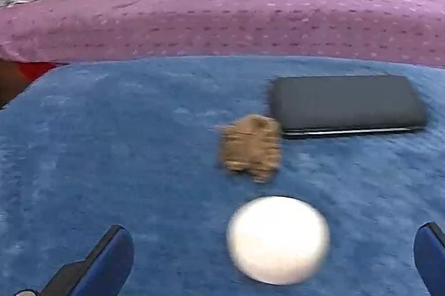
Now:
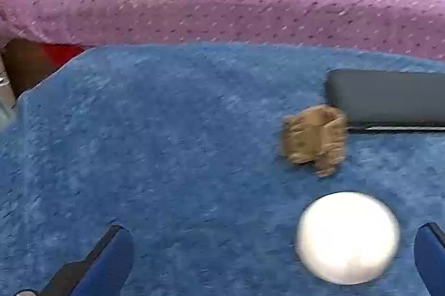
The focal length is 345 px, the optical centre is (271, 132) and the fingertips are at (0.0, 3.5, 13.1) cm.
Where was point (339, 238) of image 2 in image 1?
[269, 241]
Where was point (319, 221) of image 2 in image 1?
[247, 225]
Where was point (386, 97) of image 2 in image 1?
[327, 102]
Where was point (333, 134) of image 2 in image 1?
[266, 141]
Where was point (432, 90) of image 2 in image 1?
[375, 92]
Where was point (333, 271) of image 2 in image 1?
[262, 272]
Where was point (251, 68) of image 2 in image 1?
[201, 80]
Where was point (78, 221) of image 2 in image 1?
[38, 231]
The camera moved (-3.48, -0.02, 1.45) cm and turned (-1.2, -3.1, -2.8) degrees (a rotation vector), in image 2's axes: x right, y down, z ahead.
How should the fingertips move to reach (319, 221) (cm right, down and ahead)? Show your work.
Same point in image 1: (247, 225)
Lens distortion: small
Corrected for the turn = (247, 225) rotated by (1.2, 3.1, 2.8) degrees = (261, 216)
Disparity in x = 261 - 319 = -58 px
Pixels from centre = 261 - 271 = -10 px
Depth = (focal length * move right - pixels from centre * move ahead) / disparity = (345 * (-3.48) - (-10) * 1.45) / (-58) = (-1200.6 - (-14.5)) / (-58) = -1186.1 / (-58) = 20.4 cm
Right of the camera = (x - centre x) * depth / focal length = (319 - 271) * 20.4 / 345 = 2.8 cm
Down from the camera = (y - centre y) * depth / focal length = (221 - 132) * 20.4 / 345 = 5.3 cm
From the fingertips = (right, down, depth) - fingertips = (2.8, 5.3, 20.4) - (0.0, 3.5, 13.1) = (2.8, 1.8, 7.3) cm
Between the fingers? no
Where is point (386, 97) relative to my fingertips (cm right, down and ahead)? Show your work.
Same point in image 1: (327, 102)
Lens distortion: too large to triangulate
Depth by eye ≈ 31.1 cm
Right of the camera ≈ 10.8 cm
Down from the camera ≈ -3.3 cm
From the fingertips = (right, down, depth) - fingertips = (10.8, -3.3, 31.1) - (0.0, 3.5, 13.1) = (10.8, -6.8, 18.0) cm
Between the fingers? no
